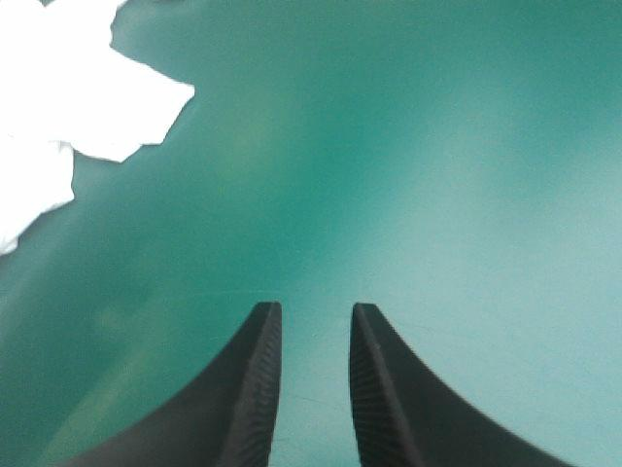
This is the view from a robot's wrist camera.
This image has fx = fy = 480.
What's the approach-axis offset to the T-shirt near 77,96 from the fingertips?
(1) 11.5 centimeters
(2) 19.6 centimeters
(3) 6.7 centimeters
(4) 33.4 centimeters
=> 4
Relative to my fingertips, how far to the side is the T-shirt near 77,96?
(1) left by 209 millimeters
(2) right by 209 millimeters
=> 1
